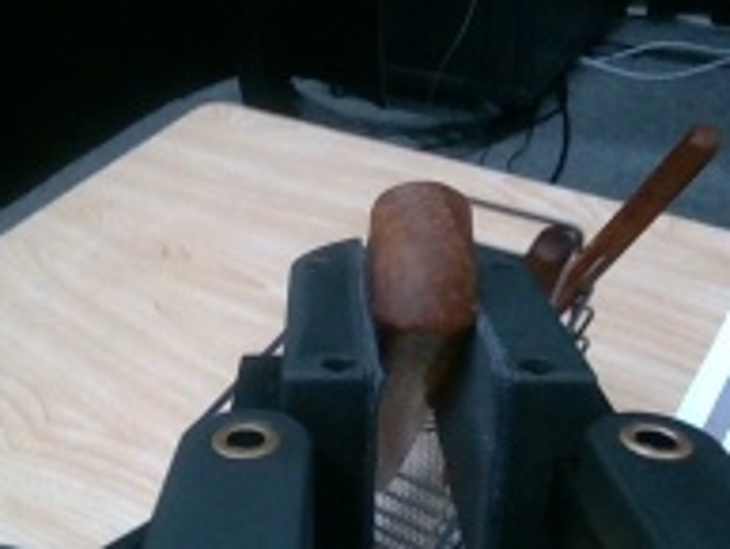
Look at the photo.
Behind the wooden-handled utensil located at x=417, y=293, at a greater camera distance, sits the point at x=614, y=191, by 164.8 cm.
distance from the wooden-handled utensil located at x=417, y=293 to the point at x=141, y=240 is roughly 55.8 cm
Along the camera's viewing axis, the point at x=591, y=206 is 59.8 cm out.
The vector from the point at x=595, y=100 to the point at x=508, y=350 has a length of 208.5 cm.
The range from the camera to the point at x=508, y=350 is 8.3 cm.
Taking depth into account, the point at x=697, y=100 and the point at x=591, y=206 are 158.4 cm apart.
